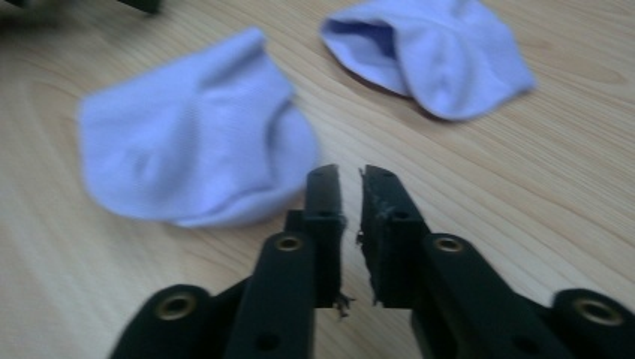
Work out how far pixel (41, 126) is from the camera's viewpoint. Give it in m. around 0.168 meters
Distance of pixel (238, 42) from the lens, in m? around 0.146 meters
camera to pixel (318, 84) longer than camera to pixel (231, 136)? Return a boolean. true
